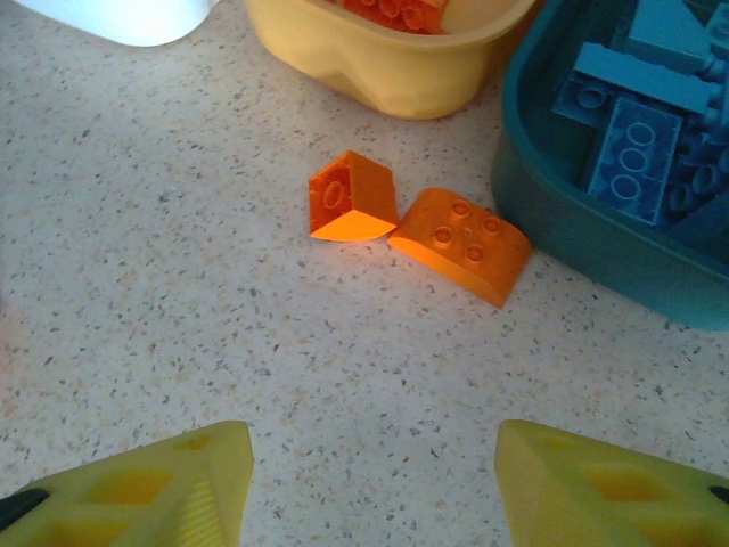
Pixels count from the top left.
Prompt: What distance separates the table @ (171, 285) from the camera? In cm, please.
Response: 21.3cm

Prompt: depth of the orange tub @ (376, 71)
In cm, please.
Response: 20.1cm

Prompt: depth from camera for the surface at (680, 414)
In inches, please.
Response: 7.6in

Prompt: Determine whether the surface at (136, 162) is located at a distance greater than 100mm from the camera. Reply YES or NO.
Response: YES

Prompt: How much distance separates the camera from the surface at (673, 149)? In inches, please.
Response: 8.1in

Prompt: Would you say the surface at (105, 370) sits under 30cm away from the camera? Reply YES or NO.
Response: YES

